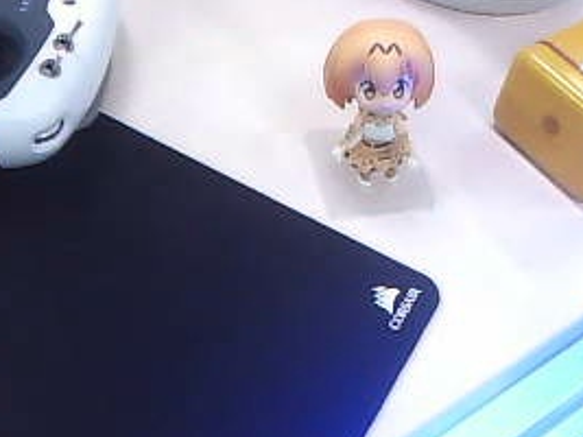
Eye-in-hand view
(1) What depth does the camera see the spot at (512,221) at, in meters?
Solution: The distance from the camera to the spot at (512,221) is 0.543 metres.
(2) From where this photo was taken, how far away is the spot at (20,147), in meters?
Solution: The spot at (20,147) lies at roughly 0.482 metres from the camera.
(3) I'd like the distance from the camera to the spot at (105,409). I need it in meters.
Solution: Measured from the camera, the spot at (105,409) is 0.436 metres away.
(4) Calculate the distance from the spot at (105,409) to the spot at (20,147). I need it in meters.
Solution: The vector from the spot at (105,409) to the spot at (20,147) has a length of 0.134 metres.
